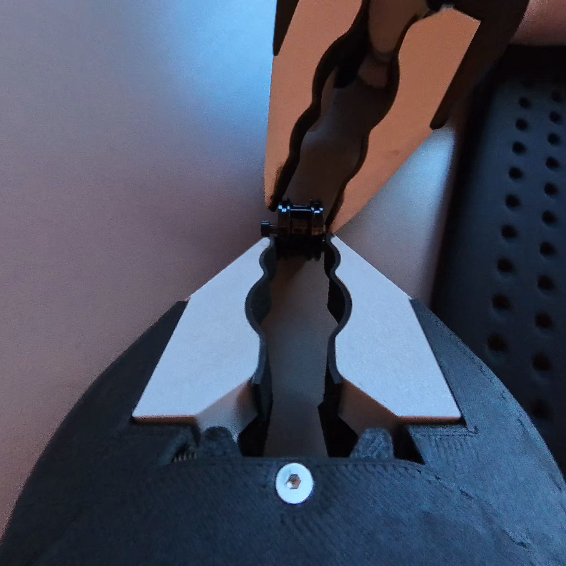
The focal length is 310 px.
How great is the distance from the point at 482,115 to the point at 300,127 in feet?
0.47

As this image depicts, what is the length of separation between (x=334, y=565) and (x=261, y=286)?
7.2 cm

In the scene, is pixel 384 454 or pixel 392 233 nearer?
pixel 384 454

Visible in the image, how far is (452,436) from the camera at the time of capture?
2.35 inches

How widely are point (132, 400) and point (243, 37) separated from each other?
23.0cm

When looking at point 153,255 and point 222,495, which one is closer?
point 222,495

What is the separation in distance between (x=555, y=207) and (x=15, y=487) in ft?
0.94

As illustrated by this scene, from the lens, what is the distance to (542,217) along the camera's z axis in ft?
0.56

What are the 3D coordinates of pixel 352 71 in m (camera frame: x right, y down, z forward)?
(0.038, -0.116, 0.160)

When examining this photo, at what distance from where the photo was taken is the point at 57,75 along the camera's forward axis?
0.567ft

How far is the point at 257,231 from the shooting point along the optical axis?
16.4cm

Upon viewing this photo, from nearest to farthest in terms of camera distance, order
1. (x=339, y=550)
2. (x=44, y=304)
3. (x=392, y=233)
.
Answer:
(x=339, y=550)
(x=44, y=304)
(x=392, y=233)

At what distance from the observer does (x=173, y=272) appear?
15.2 cm

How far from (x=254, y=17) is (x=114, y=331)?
0.22 m

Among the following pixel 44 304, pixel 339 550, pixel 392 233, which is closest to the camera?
pixel 339 550

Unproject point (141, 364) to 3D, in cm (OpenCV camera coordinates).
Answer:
(-3.4, 1.9, 7.9)

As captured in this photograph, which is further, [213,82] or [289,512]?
[213,82]

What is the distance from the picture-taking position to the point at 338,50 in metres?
0.13

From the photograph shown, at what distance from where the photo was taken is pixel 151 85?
0.591ft

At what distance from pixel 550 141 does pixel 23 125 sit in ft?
1.03

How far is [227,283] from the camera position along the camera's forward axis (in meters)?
0.10

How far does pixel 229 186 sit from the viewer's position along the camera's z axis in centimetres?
16.9

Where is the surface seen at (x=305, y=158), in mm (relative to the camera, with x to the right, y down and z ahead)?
(14, -76, 181)
